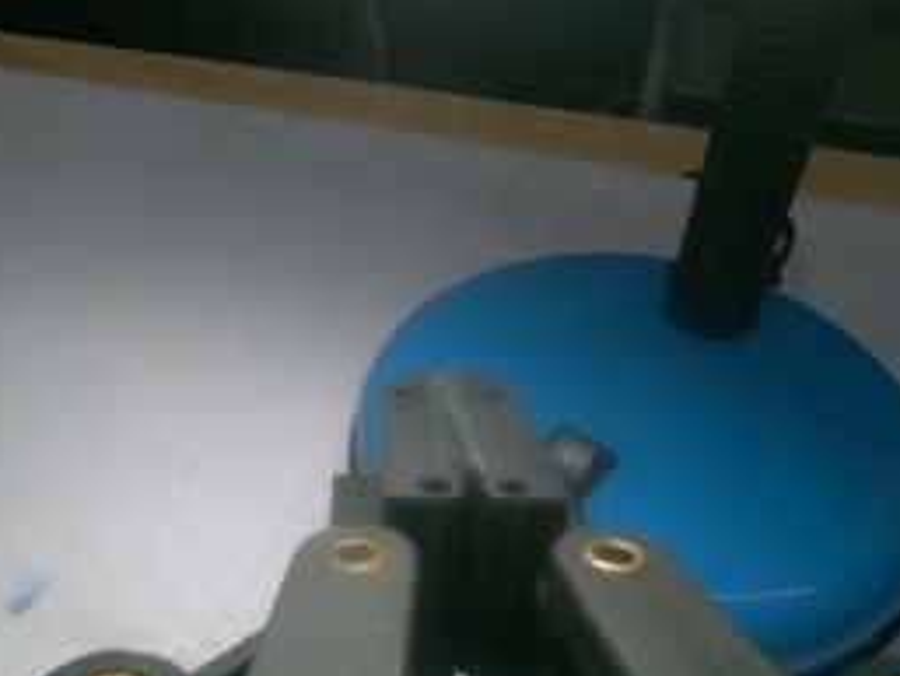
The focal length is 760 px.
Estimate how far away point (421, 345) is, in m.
0.20
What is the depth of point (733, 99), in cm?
17.1
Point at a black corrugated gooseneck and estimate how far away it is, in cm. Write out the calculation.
Position in the image: (747, 159)
Edge pixels: (710, 147), (805, 173)
Span in the image = sqrt((805 - 710)^2 + (173 - 147)^2) = 98 px
True span ≈ 2.2 cm
Depth = focal length * true span / span in the image = 760 * 2.2 / 98 = 17.1 cm
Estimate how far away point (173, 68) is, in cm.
48.7
